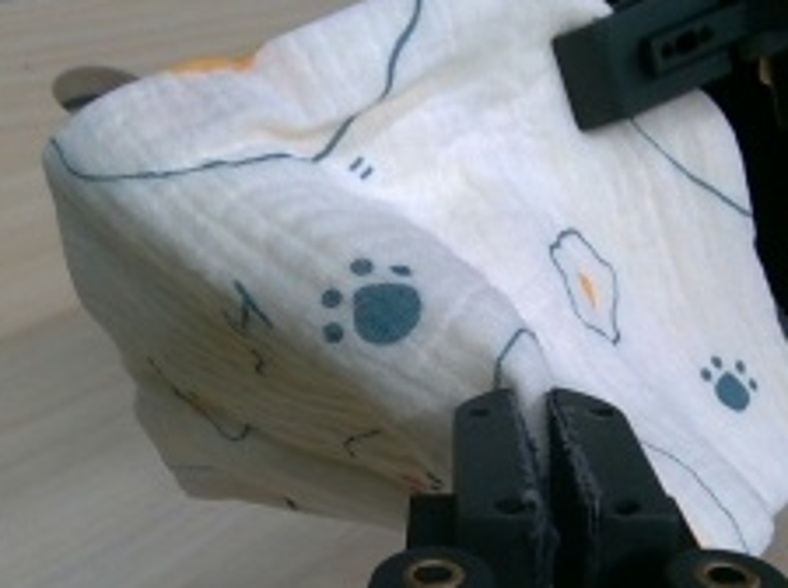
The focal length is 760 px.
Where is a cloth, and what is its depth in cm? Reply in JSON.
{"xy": [365, 246], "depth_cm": 11.9}
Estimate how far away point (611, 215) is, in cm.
18.6
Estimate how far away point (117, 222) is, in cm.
12.2
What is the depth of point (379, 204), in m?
0.136
